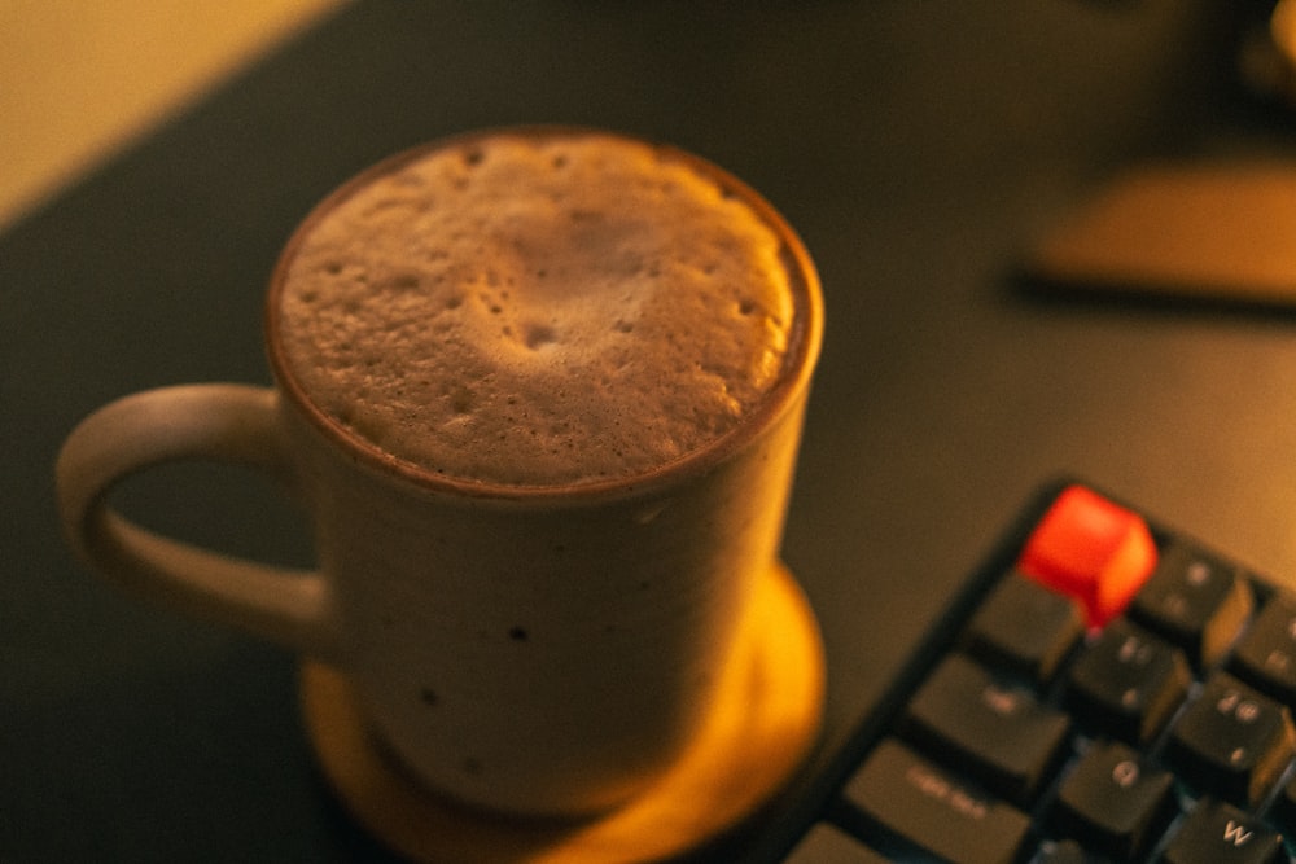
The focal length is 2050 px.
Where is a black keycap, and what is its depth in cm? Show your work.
Position in the image: (988, 728)
Edges: (920, 689), (1054, 767)
Apparent span = √((1054 − 920)² + (767 − 689)²) = 155 px
Real span ≈ 2.5 cm
Depth = focal length × real span / apparent span = 2050 × 2.5 / 155 = 33.1 cm
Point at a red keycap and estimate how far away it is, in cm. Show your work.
Position in the image: (1090, 552)
Edges: (1042, 518), (1139, 587)
Apparent span = √((1139 − 1042)² + (587 − 518)²) = 119 px
Real span ≈ 2.1 cm
Depth = focal length × real span / apparent span = 2050 × 2.1 / 119 = 36.2 cm
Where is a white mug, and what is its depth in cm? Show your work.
Position in the image: (477, 573)
Edges: (62, 511), (741, 609)
Apparent span = √((741 − 62)² + (609 − 511)²) = 686 px
Real span ≈ 10.1 cm
Depth = focal length × real span / apparent span = 2050 × 10.1 / 686 = 30.2 cm
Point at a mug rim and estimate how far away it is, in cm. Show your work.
Position in the image: (567, 490)
Edges: (267, 342), (819, 330)
Apparent span = √((819 − 267)² + (342 − 330)²) = 552 px
Real span ≈ 7.8 cm
Depth = focal length × real span / apparent span = 2050 × 7.8 / 552 = 29.0 cm
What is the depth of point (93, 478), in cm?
30.0
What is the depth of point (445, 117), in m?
0.46
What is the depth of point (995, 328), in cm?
41.7
